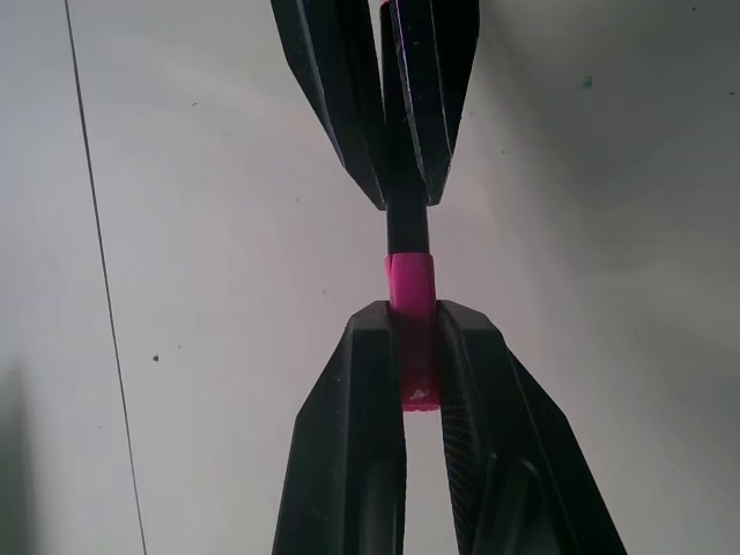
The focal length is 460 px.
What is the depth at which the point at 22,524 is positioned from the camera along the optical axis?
210 mm

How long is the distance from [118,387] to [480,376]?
0.177 meters

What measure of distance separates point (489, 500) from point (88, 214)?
211 mm

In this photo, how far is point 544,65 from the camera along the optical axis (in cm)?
13.2

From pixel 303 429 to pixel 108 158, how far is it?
18.9 centimetres

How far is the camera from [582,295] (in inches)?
4.83

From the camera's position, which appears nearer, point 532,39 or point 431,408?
point 431,408

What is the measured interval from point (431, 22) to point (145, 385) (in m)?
0.172

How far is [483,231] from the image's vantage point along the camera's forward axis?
0.133 metres

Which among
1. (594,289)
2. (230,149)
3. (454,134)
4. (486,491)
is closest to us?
(486,491)

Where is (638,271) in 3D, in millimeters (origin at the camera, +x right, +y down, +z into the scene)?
(70, -2, 118)

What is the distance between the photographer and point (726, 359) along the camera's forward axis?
110 mm

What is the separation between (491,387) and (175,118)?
0.176 meters

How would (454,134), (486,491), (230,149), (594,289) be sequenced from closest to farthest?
(486,491) → (454,134) → (594,289) → (230,149)

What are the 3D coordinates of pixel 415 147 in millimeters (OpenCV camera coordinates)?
(9, -27, 94)

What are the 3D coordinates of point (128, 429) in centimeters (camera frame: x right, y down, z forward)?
(-10.1, 6.3, 18.8)

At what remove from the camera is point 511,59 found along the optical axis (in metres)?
0.135

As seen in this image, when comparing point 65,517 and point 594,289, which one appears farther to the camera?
point 65,517

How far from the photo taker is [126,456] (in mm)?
188

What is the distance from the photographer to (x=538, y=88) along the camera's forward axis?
132 millimetres

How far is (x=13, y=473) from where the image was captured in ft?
0.702

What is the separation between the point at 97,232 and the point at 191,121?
0.068 metres
